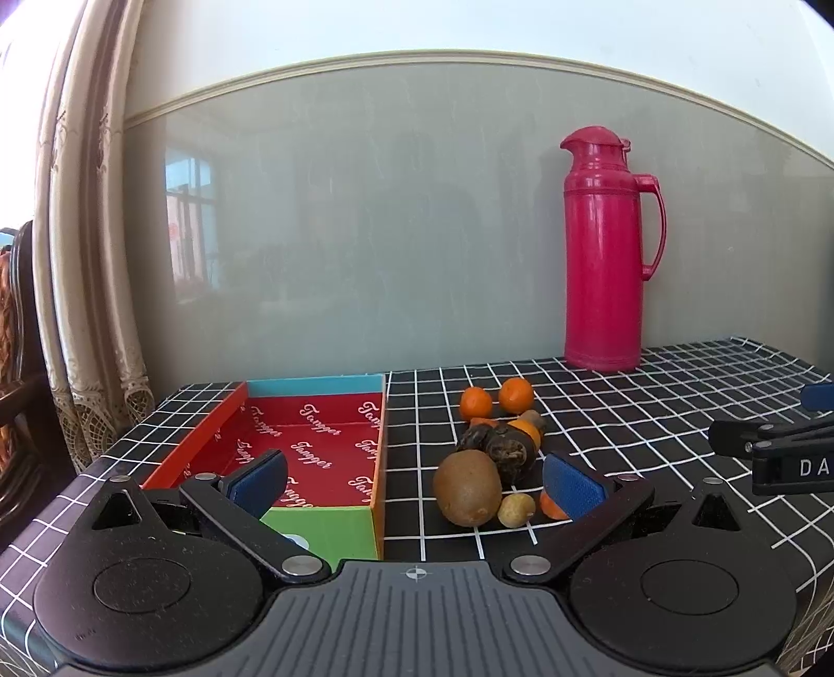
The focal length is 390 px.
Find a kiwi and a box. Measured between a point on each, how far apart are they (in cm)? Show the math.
Kiwi: pixel (467, 483), depth: about 25.8 cm
Box: pixel (326, 424), depth: about 44.4 cm
Offset across the image: about 14.2 cm
Depth offset = 44.4 - 25.8 = 18.6 cm
Straight-line distance = sqrt(offset across the image^2 + depth offset^2) = sqrt(14.2^2 + 18.6^2) = 23.4 cm
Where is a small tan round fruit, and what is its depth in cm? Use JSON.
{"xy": [516, 509], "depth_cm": 25.3}
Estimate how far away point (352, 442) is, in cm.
40.1
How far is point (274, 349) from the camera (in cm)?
65.1
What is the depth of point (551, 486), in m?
0.126
